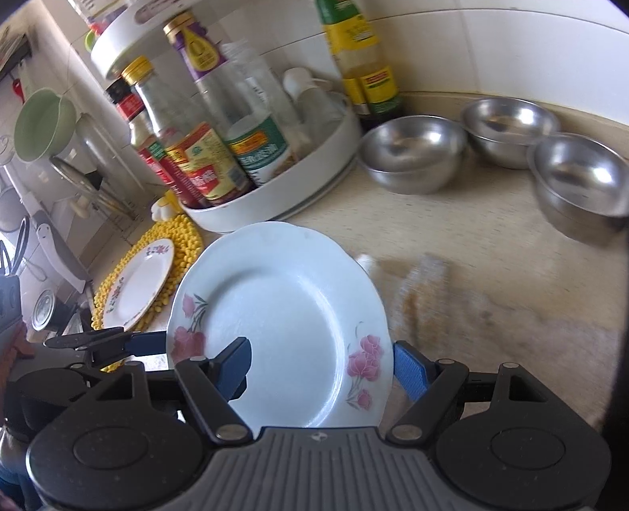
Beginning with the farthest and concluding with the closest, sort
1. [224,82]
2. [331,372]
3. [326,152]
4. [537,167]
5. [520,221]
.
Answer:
[326,152] > [224,82] > [520,221] > [537,167] > [331,372]

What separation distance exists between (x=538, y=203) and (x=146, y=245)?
0.577 metres

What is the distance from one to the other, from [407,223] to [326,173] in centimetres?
11.9

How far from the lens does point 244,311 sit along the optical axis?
0.182m

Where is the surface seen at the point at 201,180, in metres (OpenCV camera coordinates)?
(-0.131, -0.089, 0.324)

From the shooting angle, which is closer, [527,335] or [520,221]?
[527,335]

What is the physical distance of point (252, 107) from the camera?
28.3 cm

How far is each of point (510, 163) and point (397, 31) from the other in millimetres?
240

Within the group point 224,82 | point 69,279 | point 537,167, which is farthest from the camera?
point 69,279

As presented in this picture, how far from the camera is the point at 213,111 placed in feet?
0.916

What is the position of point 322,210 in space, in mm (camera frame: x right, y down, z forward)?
(10, -52, 348)

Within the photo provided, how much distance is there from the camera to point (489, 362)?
167 millimetres

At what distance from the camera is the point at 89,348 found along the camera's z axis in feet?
0.513

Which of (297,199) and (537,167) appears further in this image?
(297,199)

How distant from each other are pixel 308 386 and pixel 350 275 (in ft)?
0.205

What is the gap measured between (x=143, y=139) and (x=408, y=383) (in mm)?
374

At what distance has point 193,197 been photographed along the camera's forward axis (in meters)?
0.377

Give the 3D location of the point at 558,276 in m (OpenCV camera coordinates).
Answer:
(0.196, 0.013, 0.181)

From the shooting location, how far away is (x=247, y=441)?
52 millimetres

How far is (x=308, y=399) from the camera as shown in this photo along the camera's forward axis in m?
0.142

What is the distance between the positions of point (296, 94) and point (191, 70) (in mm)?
216

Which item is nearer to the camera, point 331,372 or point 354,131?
point 331,372

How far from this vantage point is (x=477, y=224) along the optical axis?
9.69 inches
